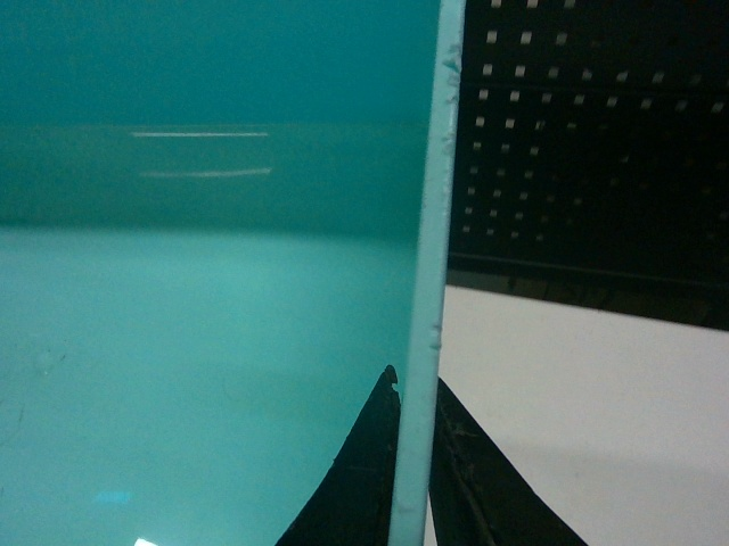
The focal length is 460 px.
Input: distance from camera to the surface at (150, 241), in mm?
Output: about 182 millimetres
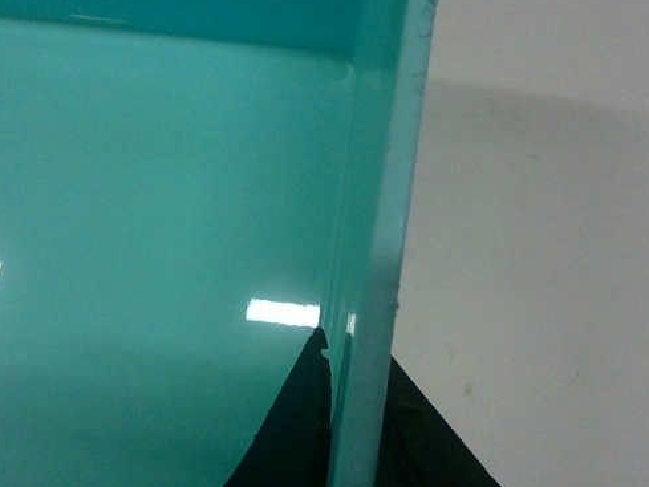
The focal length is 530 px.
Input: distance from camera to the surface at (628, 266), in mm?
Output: about 170 millimetres
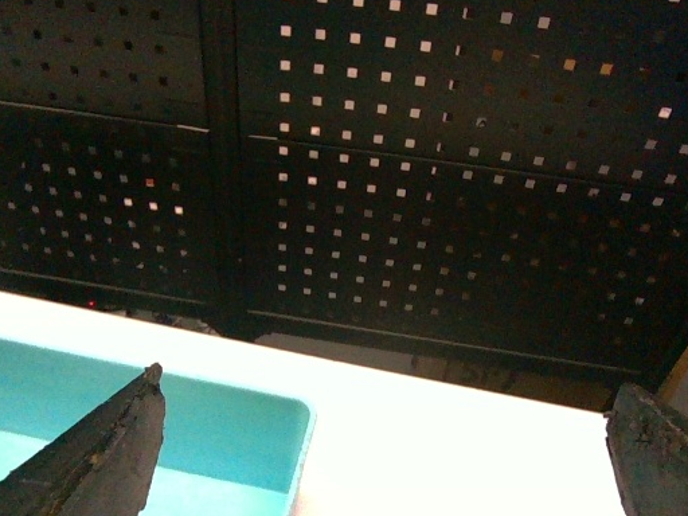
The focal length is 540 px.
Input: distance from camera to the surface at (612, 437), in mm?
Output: about 98 millimetres
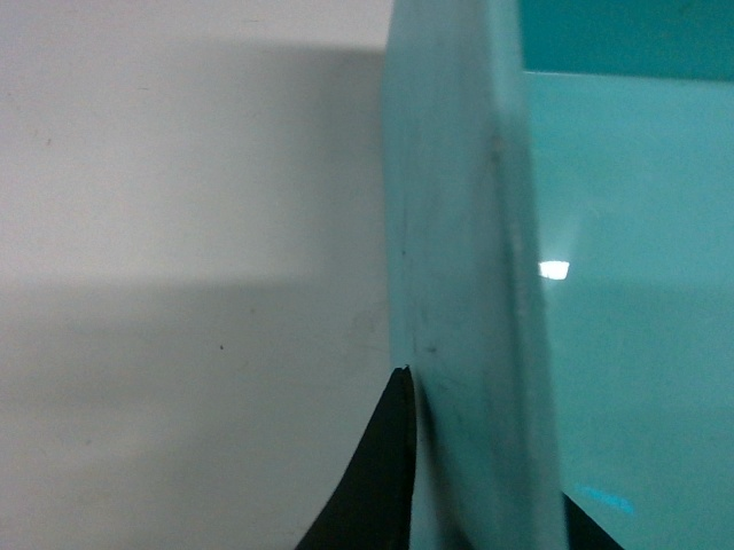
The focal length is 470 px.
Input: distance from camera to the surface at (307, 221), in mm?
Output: about 145 millimetres
